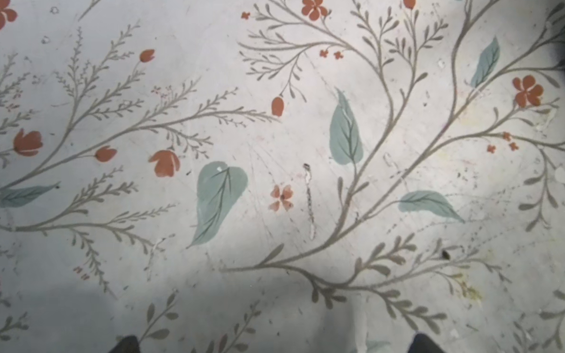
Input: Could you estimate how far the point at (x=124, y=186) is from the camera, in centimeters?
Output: Close to 12.7 cm.
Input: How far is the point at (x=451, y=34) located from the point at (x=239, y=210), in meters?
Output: Looks like 0.128 m.
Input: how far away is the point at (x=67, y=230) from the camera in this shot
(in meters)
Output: Looks like 0.122 m.
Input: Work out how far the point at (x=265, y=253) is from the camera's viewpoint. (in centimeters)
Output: Depth: 12.7 cm.
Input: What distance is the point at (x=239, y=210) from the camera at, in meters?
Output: 0.129 m.
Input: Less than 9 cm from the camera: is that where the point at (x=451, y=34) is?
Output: no
